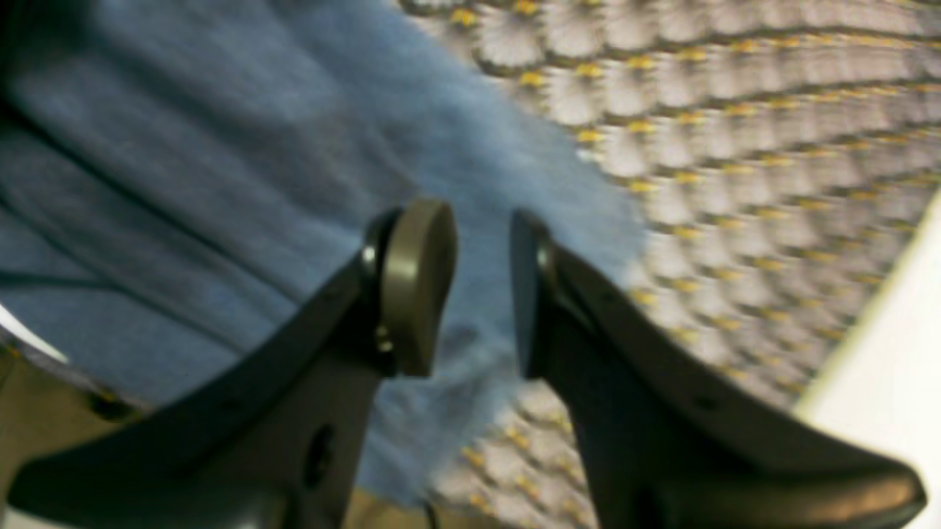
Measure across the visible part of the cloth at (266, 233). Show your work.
Physical span ≈ 16.6 cm
Endpoints: (144, 399), (416, 30)
Span in the image = √((416 - 144)² + (399 - 30)²) = 458 px
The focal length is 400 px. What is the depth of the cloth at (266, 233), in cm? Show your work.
Distance from the camera = focal length × physical span / span in the image = 400 × 16.6 / 458 = 14.5 cm
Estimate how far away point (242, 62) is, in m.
0.13
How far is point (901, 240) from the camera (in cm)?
24.6
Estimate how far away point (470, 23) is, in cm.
15.6
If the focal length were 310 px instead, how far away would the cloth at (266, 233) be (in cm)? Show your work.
Distance from the camera = focal length × physical span / span in the image = 310 × 16.6 / 458 = 11.2 cm
